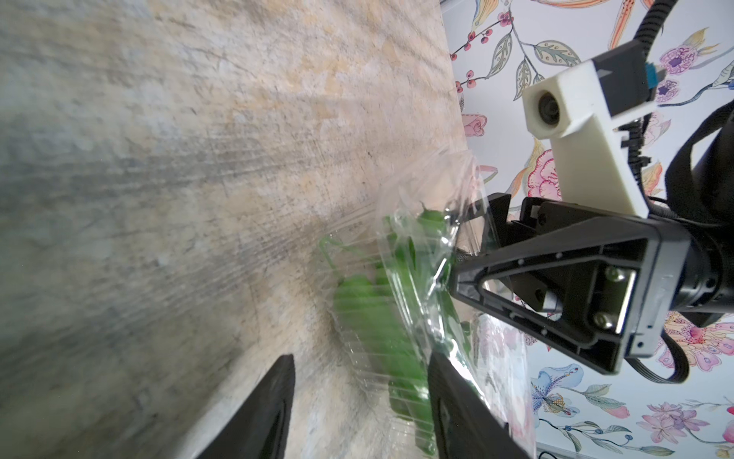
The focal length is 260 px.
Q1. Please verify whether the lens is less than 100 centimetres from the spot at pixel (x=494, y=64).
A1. yes

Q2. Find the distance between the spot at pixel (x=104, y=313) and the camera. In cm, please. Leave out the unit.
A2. 7.3

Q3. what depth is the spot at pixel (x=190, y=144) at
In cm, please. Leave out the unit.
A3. 9.7

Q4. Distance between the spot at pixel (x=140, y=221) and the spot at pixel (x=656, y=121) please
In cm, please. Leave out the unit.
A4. 67.1

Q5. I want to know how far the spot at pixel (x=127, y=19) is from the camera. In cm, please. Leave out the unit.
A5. 8.6

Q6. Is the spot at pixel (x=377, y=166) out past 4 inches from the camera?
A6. yes

